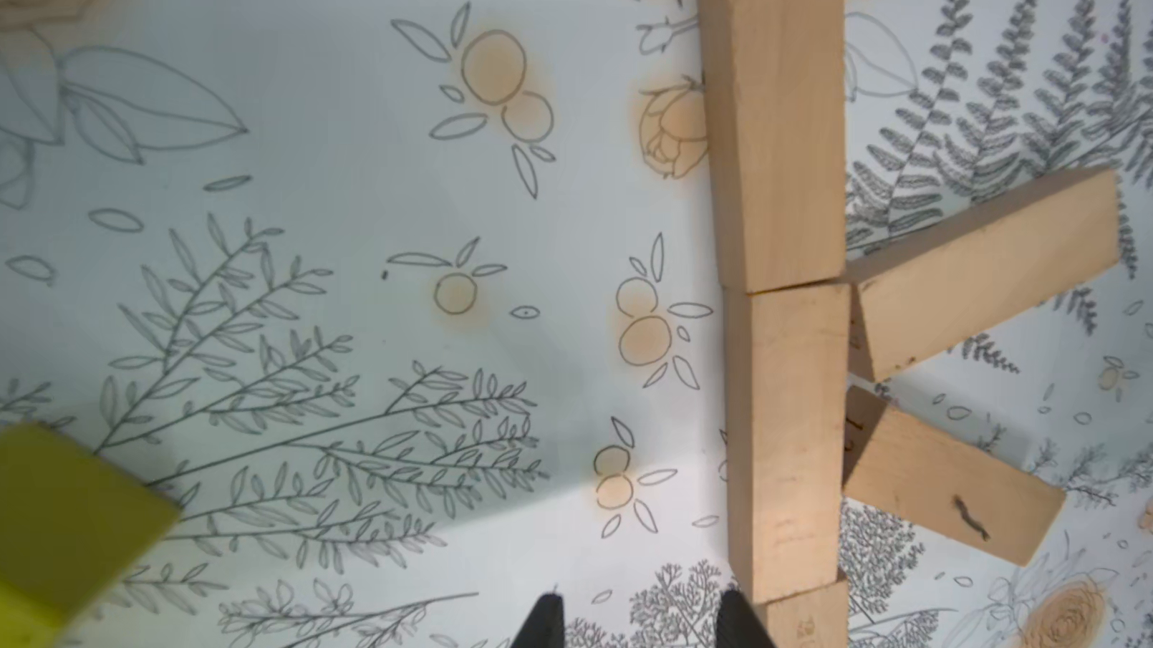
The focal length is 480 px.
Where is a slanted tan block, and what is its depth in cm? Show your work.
Position in the image: (919, 474)
Edge pixels: (916, 523), (958, 440)
Size in the image = √((958 − 916)² + (523 − 440)²) = 93 px
Physical size ≈ 2.4 cm
Depth = focal length × physical size / size in the image = 480 × 2.4 / 93 = 12.4 cm
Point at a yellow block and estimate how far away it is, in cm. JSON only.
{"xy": [64, 507], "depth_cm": 8.2}
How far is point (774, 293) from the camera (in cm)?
10.3
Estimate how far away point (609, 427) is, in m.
0.116
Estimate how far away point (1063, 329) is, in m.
0.145
